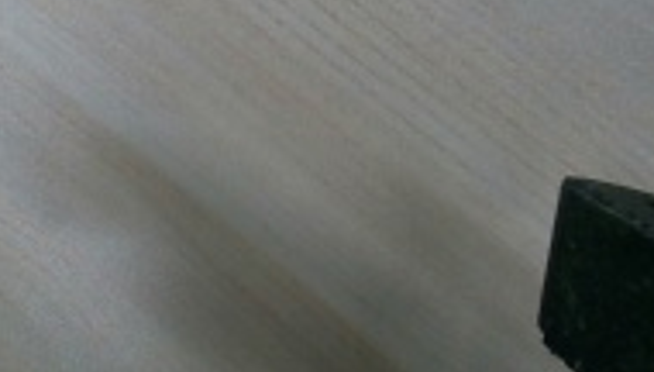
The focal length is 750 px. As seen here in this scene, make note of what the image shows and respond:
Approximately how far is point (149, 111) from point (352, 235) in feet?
0.132

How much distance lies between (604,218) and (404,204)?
0.044 meters

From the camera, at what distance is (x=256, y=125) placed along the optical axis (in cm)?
12.5

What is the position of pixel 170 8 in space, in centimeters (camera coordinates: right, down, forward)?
(-2.6, -2.9, 12.1)

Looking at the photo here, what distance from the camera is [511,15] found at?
0.410 feet

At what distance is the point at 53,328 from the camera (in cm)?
12.9

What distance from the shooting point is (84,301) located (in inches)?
5.07

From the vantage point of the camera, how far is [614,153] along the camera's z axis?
0.427ft

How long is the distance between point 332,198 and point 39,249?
0.171ft

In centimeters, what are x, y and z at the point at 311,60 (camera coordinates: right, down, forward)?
(-0.3, -2.1, 12.4)

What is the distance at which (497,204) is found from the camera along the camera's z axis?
13.1 cm

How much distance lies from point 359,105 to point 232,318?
0.140 ft

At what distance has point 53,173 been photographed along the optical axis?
0.124 metres

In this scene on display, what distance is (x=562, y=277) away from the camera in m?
0.096

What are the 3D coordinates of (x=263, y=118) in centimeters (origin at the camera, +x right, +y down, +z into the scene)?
(-1.1, -1.1, 12.5)

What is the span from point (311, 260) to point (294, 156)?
0.71 inches

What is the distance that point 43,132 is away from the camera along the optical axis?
0.403ft

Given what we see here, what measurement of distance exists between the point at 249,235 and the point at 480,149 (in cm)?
4.0
